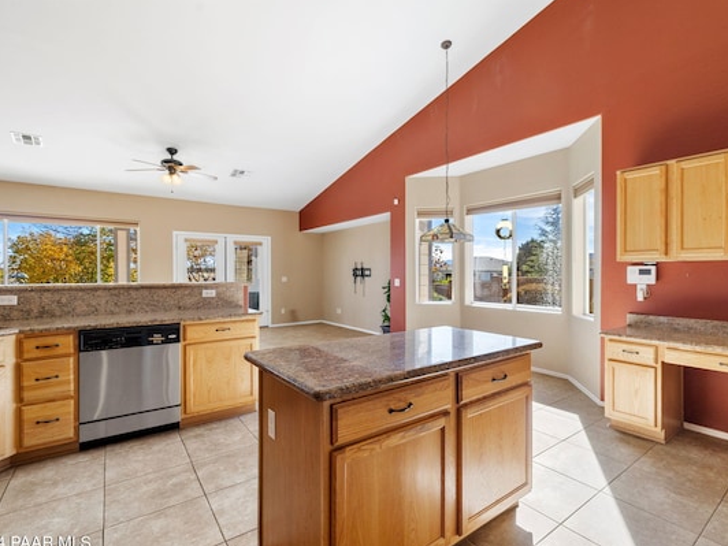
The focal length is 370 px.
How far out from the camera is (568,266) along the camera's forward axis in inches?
165

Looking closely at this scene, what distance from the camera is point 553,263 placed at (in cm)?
447

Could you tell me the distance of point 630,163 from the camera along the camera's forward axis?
308cm

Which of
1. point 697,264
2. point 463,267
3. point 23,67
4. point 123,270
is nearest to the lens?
point 697,264

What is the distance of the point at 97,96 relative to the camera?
4282mm

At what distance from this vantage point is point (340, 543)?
1.30 metres

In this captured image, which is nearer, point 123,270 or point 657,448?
point 657,448

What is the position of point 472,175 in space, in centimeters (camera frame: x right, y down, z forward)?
(159, -140, 524)

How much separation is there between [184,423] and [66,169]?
5.00 metres

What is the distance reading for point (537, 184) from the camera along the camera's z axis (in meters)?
4.48

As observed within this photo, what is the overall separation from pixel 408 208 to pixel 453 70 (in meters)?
1.93

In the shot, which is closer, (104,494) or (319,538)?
(319,538)

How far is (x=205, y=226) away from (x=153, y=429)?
560cm

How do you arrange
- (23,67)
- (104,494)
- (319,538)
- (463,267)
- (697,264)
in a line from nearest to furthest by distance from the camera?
1. (319,538)
2. (104,494)
3. (697,264)
4. (23,67)
5. (463,267)

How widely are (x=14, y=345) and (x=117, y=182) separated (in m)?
4.90

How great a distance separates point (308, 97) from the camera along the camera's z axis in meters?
4.71

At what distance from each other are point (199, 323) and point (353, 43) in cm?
313

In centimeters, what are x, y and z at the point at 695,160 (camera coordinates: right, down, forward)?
(239, -81, 249)

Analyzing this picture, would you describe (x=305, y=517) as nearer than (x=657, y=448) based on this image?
Yes

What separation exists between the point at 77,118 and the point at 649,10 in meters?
6.01

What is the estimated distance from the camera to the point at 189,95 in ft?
14.4

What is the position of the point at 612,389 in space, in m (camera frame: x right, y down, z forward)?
(2.01, 0.94, 2.82)

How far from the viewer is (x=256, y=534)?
190cm
